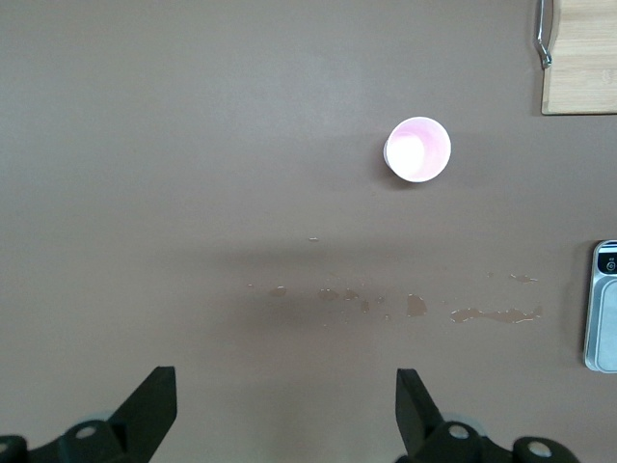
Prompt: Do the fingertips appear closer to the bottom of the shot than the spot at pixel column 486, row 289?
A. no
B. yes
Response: B. yes

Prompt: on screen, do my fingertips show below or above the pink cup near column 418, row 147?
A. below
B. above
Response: A. below

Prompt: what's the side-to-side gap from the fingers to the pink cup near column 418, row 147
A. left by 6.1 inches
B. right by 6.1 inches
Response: B. right by 6.1 inches

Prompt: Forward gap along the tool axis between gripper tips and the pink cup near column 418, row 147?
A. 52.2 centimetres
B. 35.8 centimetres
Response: B. 35.8 centimetres

